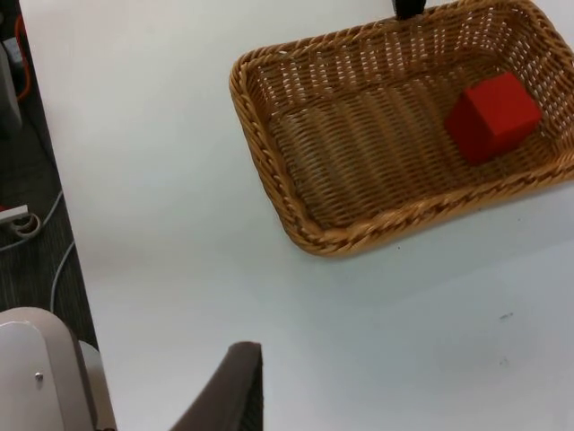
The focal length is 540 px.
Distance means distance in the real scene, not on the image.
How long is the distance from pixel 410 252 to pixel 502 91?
153 mm

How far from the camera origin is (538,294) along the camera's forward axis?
45.4 centimetres

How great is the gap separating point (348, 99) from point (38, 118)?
3.729ft

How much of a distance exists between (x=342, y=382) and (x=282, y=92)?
253 millimetres

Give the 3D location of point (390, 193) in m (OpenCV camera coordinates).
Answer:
(0.090, -0.032, 0.472)

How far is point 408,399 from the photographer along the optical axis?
413mm

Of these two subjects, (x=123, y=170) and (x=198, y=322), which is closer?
(x=198, y=322)

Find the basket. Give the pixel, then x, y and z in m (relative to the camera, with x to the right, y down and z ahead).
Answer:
(296, 224), at (0.008, -0.005, 0.403)

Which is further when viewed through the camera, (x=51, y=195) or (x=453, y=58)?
(x=51, y=195)

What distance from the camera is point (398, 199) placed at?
0.470 metres

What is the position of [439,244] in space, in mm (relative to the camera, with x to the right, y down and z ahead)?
(131, 12, 468)

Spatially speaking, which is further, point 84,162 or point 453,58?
point 453,58

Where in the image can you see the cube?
(493, 116)

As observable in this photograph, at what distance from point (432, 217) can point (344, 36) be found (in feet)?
0.584

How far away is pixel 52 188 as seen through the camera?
1322 mm

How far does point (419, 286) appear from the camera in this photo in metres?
0.451

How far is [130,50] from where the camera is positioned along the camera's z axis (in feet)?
1.763

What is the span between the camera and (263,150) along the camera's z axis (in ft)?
1.394

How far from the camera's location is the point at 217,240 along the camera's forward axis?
458mm
